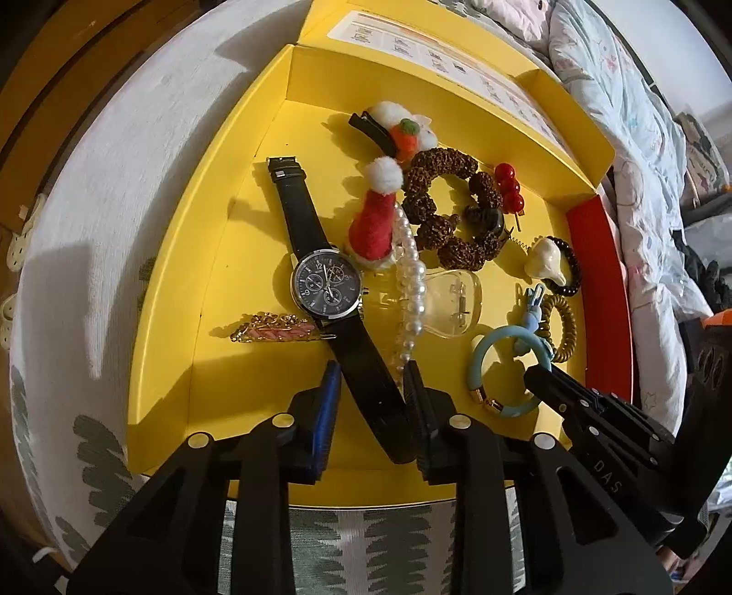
<question>what is distance of the spot at pixel (238, 456) to the camera
Answer in cm. Digits only.</question>
<answer>6.6</answer>
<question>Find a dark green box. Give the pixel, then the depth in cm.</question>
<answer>Not in frame</answer>
